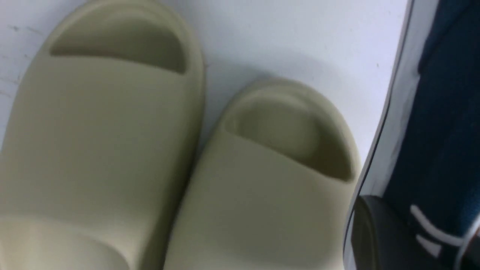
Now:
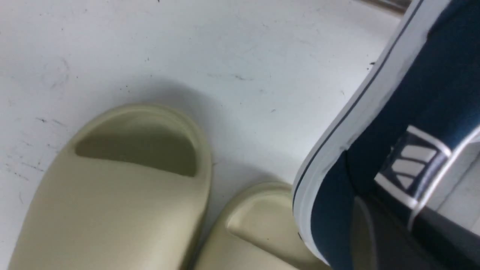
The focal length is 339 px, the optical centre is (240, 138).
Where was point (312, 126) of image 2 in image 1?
[315, 14]
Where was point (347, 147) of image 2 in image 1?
moved
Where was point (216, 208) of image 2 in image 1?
[213, 114]
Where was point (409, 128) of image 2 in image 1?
moved
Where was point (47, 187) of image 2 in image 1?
[25, 92]
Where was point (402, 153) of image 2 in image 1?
moved
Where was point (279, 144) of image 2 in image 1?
[277, 38]
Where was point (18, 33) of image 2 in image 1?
out of view
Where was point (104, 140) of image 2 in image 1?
[81, 39]
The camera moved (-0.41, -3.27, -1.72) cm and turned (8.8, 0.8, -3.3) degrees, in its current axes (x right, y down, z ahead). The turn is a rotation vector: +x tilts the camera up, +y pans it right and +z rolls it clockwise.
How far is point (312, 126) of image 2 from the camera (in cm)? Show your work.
In image 1: (315, 14)
Lens distortion: small
Without the rotation = (315, 14) rotated by (-8.8, -0.8, 3.3) degrees = (312, 75)
Disparity in y = 75 - 126 = -51 px
Pixels from centre = 75 - 138 = -63 px
Depth = (focal length × move down - pixels from centre × move ahead) / disparity = (339 × (-3.27) - (-63) × (-1.72)) / (-51) = (-1108.53 - 108.36) / (-51) = -1216.89 / (-51) = 23.9 cm
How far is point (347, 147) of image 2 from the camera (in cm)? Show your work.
In image 1: it moved, so can't triangulate
Depth by eye ≈ 10.1 cm
